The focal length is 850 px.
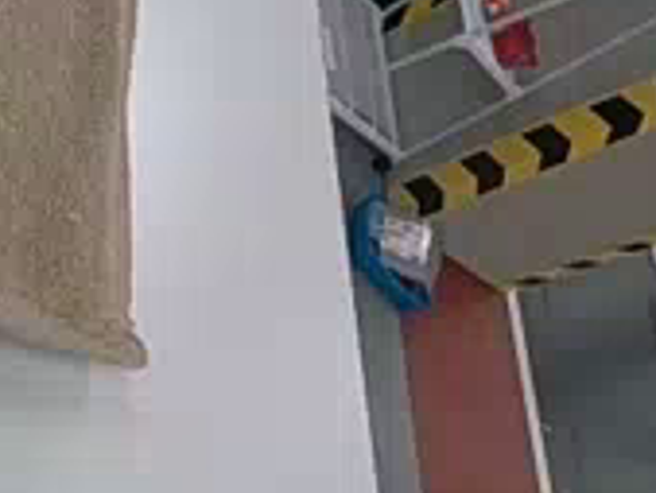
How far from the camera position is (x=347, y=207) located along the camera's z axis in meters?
2.296

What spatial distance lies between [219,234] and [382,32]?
241.0 cm

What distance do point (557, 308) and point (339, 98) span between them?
1.777m

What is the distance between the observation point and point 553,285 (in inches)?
145.52

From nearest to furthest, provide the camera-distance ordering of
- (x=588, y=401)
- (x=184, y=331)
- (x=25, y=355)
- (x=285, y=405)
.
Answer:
(x=25, y=355), (x=184, y=331), (x=285, y=405), (x=588, y=401)

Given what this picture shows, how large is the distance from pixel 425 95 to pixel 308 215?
2.123 meters

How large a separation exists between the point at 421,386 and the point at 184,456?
2.030 metres

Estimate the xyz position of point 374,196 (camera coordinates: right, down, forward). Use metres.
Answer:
(0.123, -0.132, 2.308)

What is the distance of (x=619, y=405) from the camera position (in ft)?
13.038

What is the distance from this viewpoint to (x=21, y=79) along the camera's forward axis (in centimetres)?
32.6

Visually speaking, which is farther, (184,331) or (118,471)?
(184,331)

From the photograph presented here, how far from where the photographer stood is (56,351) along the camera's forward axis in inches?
12.15

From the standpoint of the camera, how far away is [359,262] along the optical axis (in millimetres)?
2231

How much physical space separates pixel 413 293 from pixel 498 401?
2.226ft

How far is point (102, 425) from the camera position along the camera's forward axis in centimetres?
31.4

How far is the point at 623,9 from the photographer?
2.262m

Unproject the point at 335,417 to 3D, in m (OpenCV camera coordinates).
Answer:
(0.004, 0.092, 0.447)

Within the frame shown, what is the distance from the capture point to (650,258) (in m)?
5.746

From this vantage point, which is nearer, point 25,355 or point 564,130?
point 25,355

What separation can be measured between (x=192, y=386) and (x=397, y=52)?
241.8 cm

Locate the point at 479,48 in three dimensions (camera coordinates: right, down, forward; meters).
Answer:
(0.364, -0.475, 2.097)

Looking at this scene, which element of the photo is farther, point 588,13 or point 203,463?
point 588,13

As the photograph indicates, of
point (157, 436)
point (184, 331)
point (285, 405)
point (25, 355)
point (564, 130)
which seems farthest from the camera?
point (564, 130)
